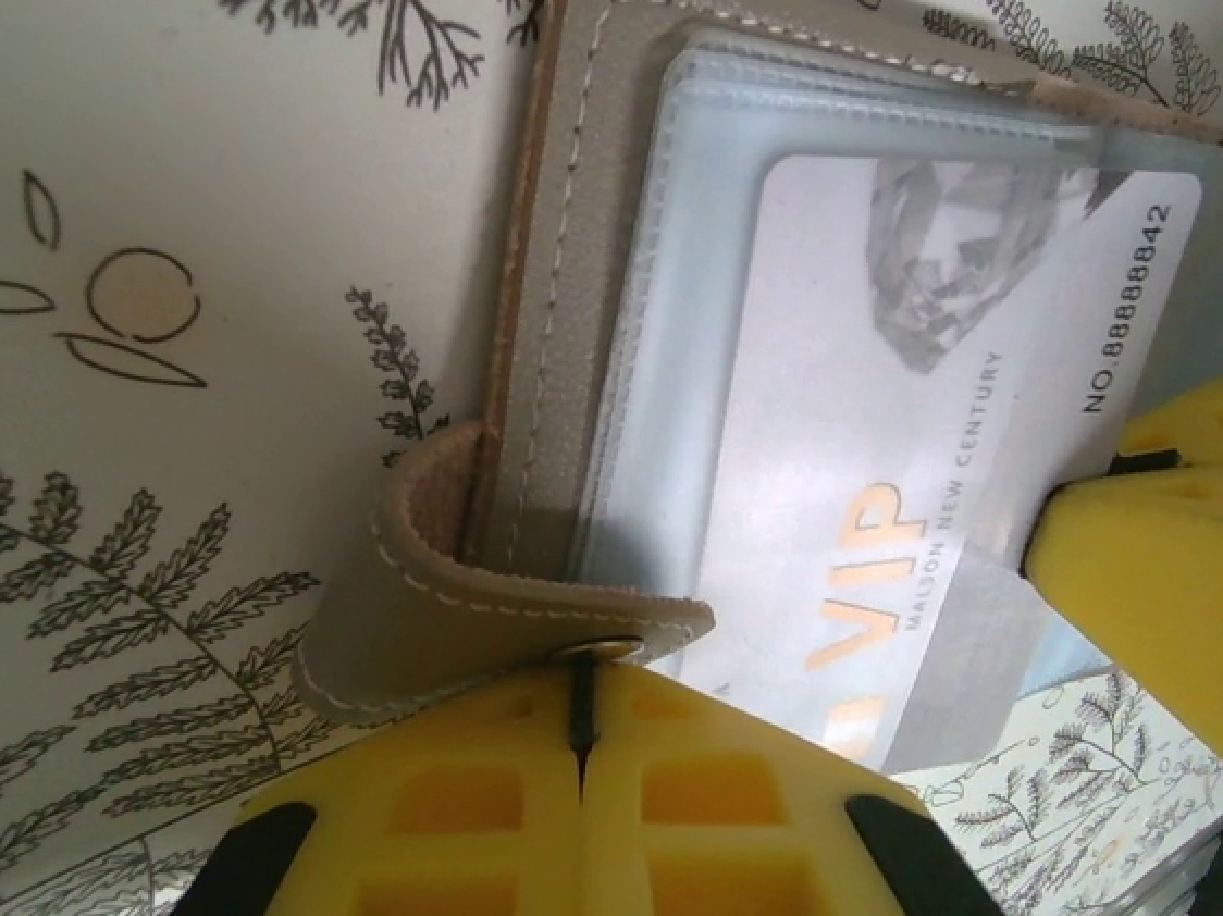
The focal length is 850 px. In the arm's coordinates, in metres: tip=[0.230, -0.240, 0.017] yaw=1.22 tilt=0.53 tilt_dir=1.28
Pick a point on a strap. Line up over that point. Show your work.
Strap: pixel (412, 623)
Spot straight below the gripper: (552, 673)
Offset right in the image ~ -0.019 m
Offset up in the image ~ 0.022 m
Image right, in the arm's axes = (cos(yaw), sin(yaw)) = (cos(1.22), sin(1.22)) = (0.344, 0.939)
Image up, in the arm's axes = (-sin(yaw), cos(yaw)) = (-0.939, 0.344)
Move = offset right * image right + offset up * image up = -0.019 * (0.344, 0.939) + 0.022 * (-0.939, 0.344) = (-0.027, -0.010) m
Target = tip + move = (0.230, -0.240) + (-0.027, -0.010) = (0.203, -0.250) m
Length of the move = sqrt((-0.027)**2 + (-0.010)**2) = 0.029 m
Already lined up (within 0.02 m)? 0.029 >= 0.02, so no
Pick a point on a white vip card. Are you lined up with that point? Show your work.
White vip card: pixel (949, 327)
Spot straight below the gripper: (552, 673)
Offset right in the image ~ 0.045 m
Offset up in the image ~ 0.038 m
Image right, in the arm's axes = (cos(yaw), sin(yaw)) = (cos(1.22), sin(1.22)) = (0.344, 0.939)
Image up, in the arm's axes = (-sin(yaw), cos(yaw)) = (-0.939, 0.344)
Move = offset right * image right + offset up * image up = 0.045 * (0.344, 0.939) + 0.038 * (-0.939, 0.344) = (-0.020, 0.055) m
Target = tip + move = (0.230, -0.240) + (-0.020, 0.055) = (0.210, -0.185) m
Length of the move = sqrt((-0.020)**2 + 0.055**2) = 0.059 m
Lined up (within 0.02 m)? 0.059 >= 0.02, so no
